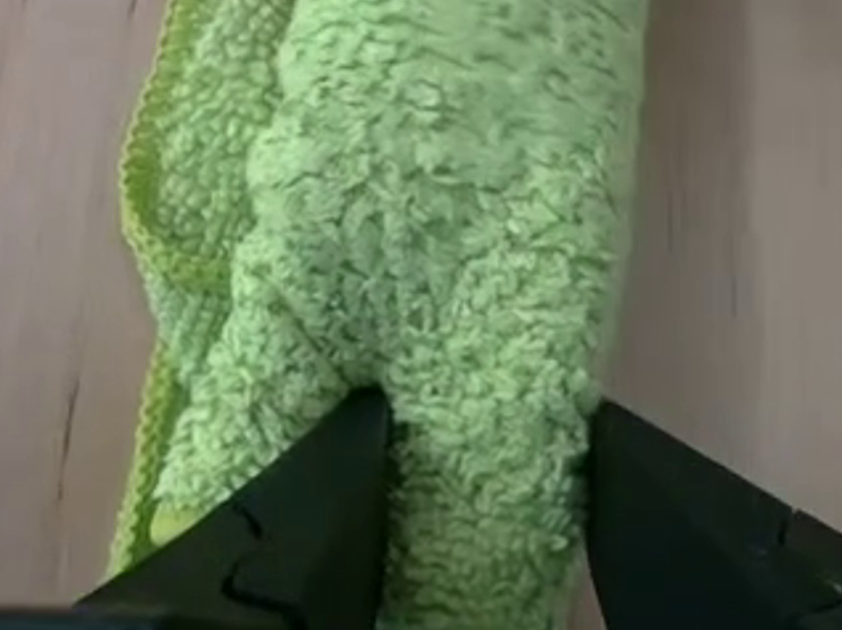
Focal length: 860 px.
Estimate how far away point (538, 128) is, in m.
0.095
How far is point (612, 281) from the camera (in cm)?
9.5
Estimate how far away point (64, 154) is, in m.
0.092
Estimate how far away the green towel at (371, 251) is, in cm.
9.3
